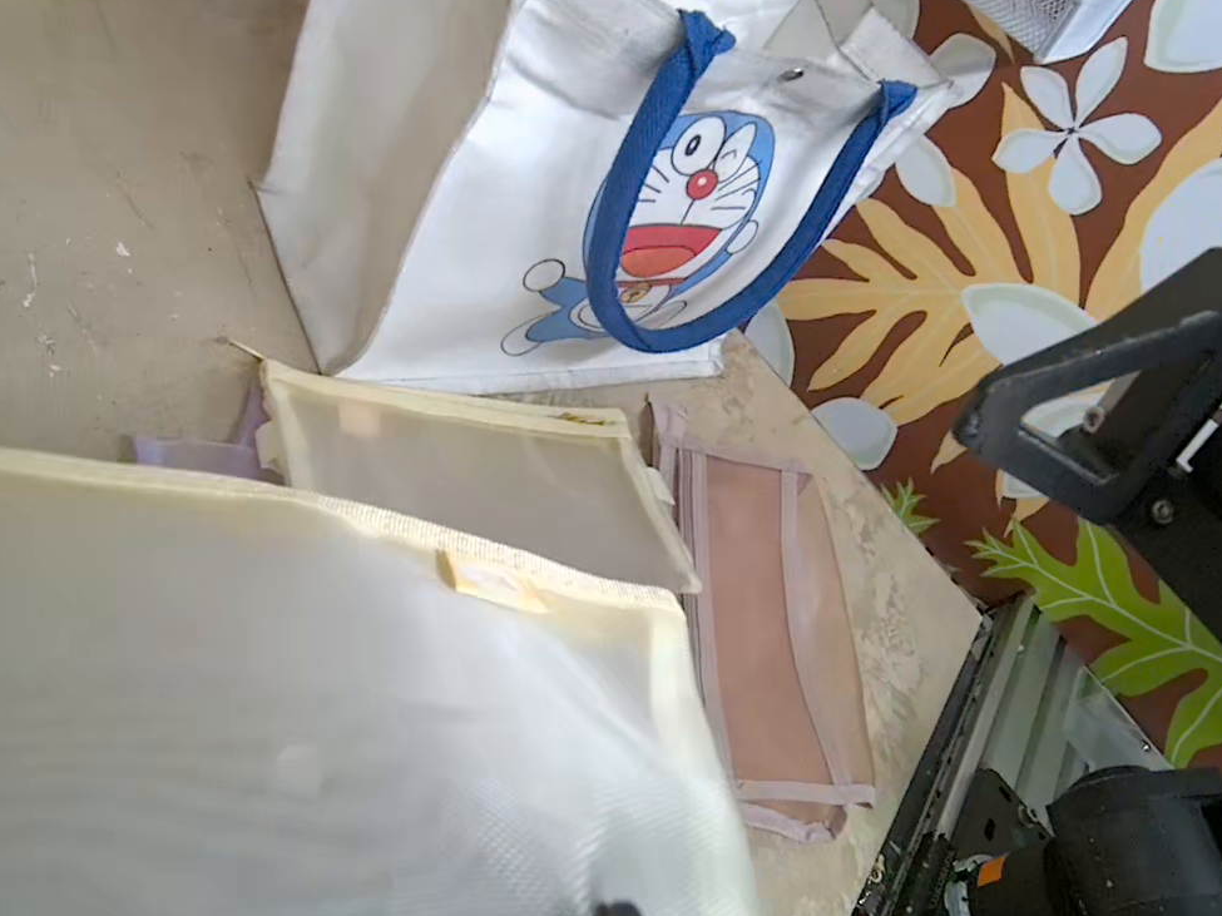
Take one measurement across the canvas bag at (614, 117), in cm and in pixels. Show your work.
True span ≈ 30.3 cm
Edge pixels: (304, 28), (867, 190)
Span in pixels = √((867 - 304)² + (190 - 28)²) = 586 px
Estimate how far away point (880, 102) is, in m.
0.43
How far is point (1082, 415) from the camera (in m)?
0.21
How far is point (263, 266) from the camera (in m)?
0.46
